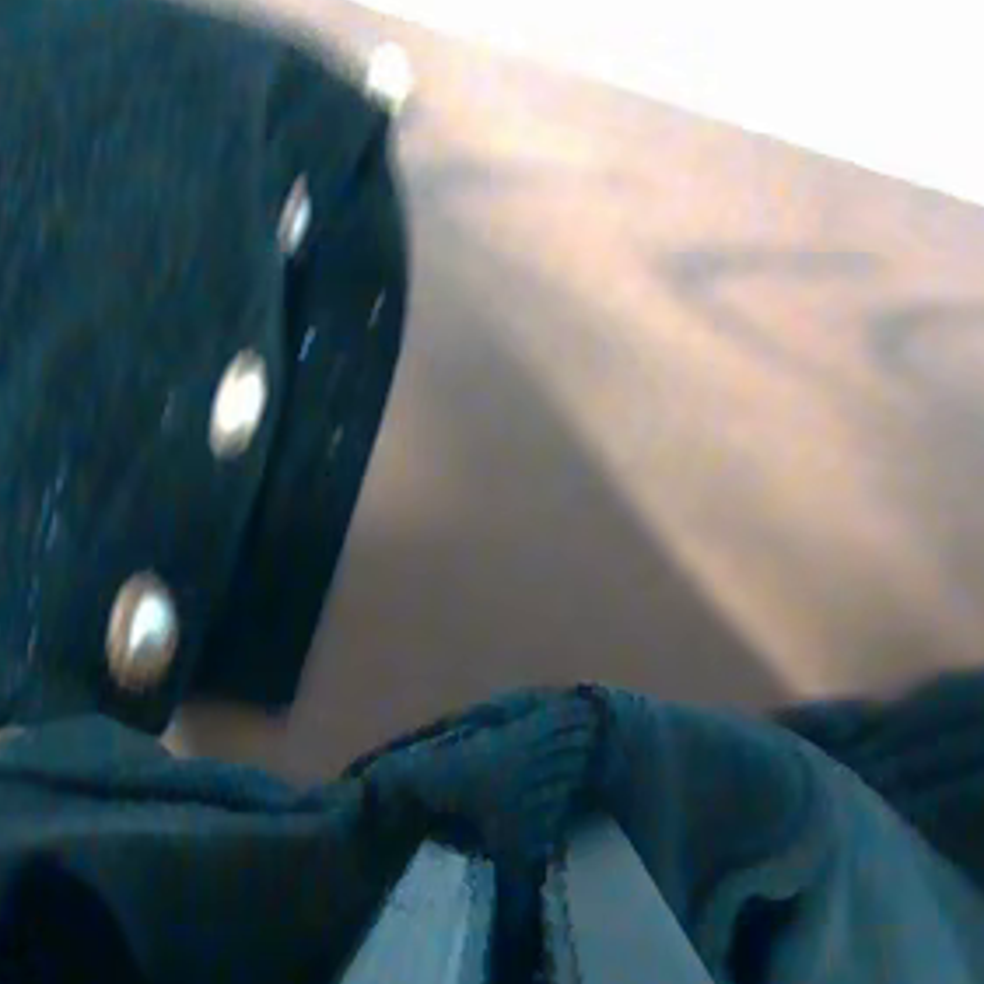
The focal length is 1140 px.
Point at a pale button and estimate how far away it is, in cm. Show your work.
Pixel: (145, 614)
Endpoints: (141, 572), (141, 691)
Apparent span = 691 - 572 = 119 px
Actual span ≈ 3.0 cm
Depth = focal length · actual span / apparent span = 1140 · 3.0 / 119 = 28.7 cm
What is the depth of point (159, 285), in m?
0.330
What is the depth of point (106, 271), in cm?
32.9
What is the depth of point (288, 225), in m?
0.360
